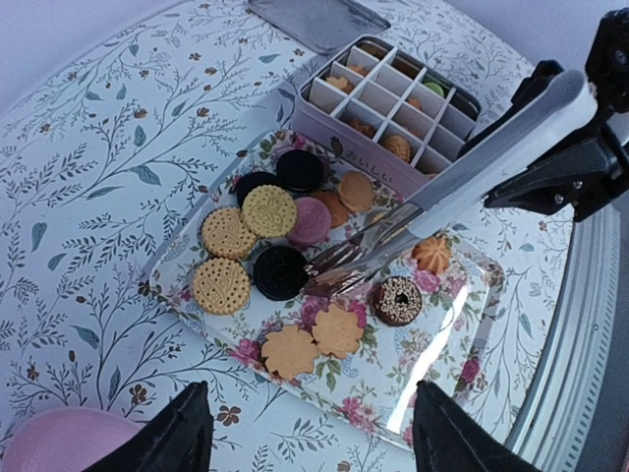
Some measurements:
(1) From the camera, how far is the surface at (x=179, y=292) in inches?
Solution: 10.3
(2) From the camera's viewpoint, is the surface at (x=349, y=182) closer in than the surface at (x=135, y=360)? (Y/N)
Solution: N
(3) Is the surface at (x=443, y=352) more remote from the camera than the surface at (x=446, y=68)? (Y/N)
Solution: N
(4) Find the distance between the surface at (x=215, y=446) and the camera. Give it in inches.
Solution: 8.6
(5) camera to the surface at (x=50, y=154) distance pls
Give it in inches.
Solution: 11.3
(6) how far is the surface at (x=179, y=292) from the surface at (x=446, y=68) in real life
Give it in inches.
Solution: 20.3
(7) The surface at (x=443, y=352) and the surface at (x=50, y=154): distance in inches?
Solution: 18.1
